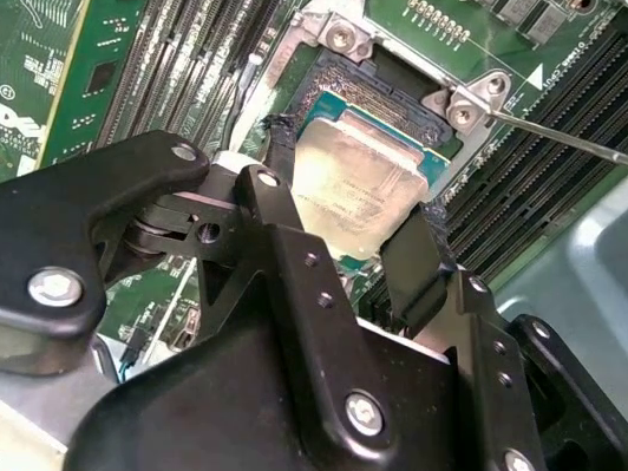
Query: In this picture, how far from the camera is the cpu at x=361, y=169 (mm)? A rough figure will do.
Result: approximately 141 mm
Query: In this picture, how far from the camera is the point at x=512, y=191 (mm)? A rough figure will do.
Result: approximately 166 mm
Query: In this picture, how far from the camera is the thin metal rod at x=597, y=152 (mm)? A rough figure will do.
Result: approximately 108 mm
